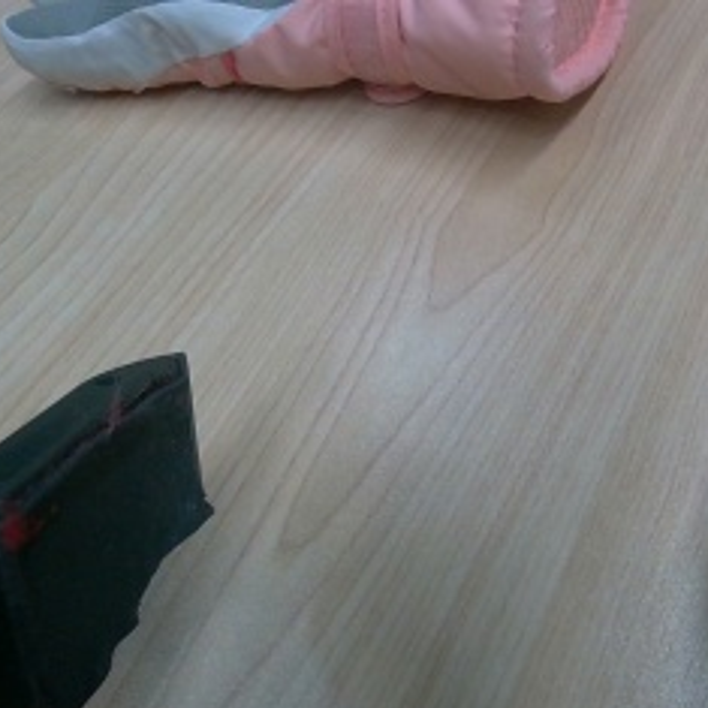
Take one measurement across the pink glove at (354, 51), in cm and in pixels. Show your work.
Physical size ≈ 18.4 cm
Endpoints: (10, 51), (616, 51)
Size in the image = 616 − 10 = 606 px
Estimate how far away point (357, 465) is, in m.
0.128
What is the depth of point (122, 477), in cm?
7.4
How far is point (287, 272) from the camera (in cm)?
15.9
